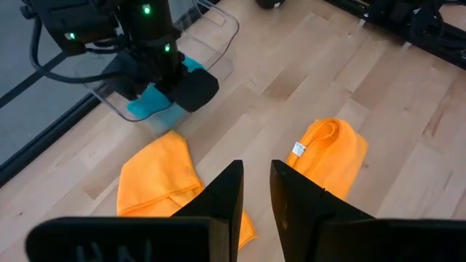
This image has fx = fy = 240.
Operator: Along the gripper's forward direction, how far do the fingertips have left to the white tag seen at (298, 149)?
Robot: 26.7 centimeters.
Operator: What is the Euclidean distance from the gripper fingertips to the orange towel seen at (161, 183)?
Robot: 30.6 centimeters.
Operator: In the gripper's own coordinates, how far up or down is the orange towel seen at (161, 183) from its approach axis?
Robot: Down: 14.9 centimeters.
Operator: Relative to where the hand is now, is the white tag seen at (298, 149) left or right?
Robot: Right.
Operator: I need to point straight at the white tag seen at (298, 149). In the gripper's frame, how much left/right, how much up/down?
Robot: Right: 9.6 centimeters / down: 10.5 centimeters.
